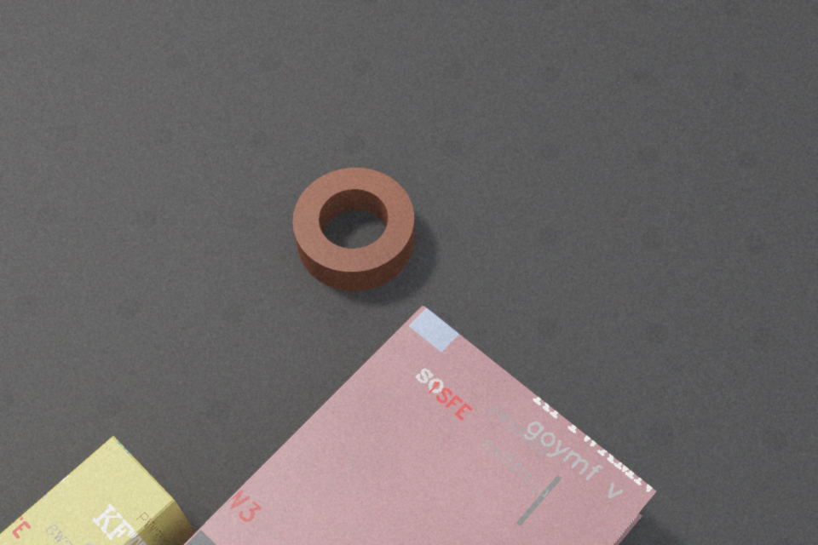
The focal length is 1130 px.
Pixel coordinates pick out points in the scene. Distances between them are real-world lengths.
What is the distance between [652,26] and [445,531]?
0.302 m

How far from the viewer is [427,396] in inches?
18.18

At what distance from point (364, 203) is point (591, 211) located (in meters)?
0.109

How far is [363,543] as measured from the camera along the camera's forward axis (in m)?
0.433

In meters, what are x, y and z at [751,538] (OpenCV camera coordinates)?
(0.141, 0.110, 0.467)

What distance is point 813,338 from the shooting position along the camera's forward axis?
1.671ft

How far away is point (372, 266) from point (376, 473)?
103mm

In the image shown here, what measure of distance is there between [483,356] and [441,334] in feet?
0.066

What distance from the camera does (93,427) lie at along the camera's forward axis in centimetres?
49.4

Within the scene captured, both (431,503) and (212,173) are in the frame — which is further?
(212,173)

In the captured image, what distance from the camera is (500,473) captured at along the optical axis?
17.56 inches

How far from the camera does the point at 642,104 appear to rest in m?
0.572

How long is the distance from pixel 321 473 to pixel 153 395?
0.098 meters

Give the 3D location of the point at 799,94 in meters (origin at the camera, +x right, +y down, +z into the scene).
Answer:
(0.198, -0.090, 0.574)

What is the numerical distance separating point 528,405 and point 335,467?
82 mm

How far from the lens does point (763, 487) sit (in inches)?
18.78

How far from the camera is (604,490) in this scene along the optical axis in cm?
44.2

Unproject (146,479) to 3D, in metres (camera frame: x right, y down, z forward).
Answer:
(-0.101, 0.079, 0.435)

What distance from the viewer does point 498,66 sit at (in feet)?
1.919

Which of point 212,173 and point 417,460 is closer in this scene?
point 417,460
